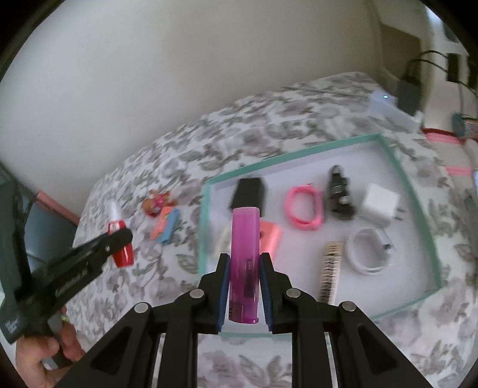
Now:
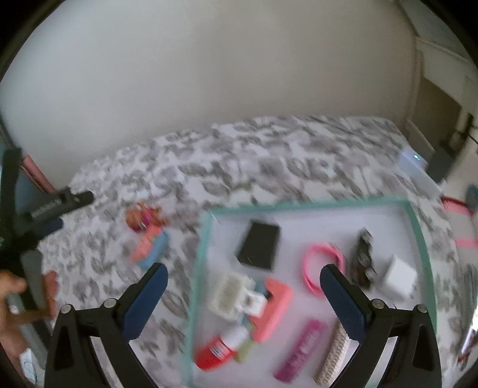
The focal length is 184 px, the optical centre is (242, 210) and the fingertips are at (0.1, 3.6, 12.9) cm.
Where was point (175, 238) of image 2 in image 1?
[184, 212]
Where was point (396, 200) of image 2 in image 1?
[366, 135]
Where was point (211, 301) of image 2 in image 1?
[216, 251]
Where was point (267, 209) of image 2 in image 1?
[249, 167]
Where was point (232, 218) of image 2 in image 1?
[225, 182]
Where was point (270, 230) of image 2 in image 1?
[253, 182]
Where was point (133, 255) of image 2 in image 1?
[153, 235]
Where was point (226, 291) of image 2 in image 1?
[225, 241]
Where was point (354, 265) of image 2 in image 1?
[330, 197]
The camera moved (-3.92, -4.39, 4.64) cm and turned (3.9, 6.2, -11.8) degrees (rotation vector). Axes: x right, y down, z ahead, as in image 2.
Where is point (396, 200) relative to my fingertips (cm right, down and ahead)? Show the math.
In image 1: (366, 135)
Lens distortion: too large to triangulate
Depth by eye ≈ 18.9 cm
Right of the camera ≈ 21.4 cm
Down from the camera ≈ -1.4 cm
Offset = (right, down, depth) − fingertips = (21.4, -1.4, 18.9) − (0.1, 3.6, 12.9) = (21.3, -5.0, 6.0) cm
Is that point where the fingertips would close? no
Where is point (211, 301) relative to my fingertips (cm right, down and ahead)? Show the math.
In image 1: (216, 251)
Lens distortion: too large to triangulate
Depth by eye ≈ 17.6 cm
Right of the camera ≈ -3.2 cm
Down from the camera ≈ 9.7 cm
Offset = (right, down, depth) − fingertips = (-3.2, 9.7, 17.6) − (0.1, 3.6, 12.9) = (-3.3, 6.1, 4.7) cm
Is that point where the fingertips would close? no
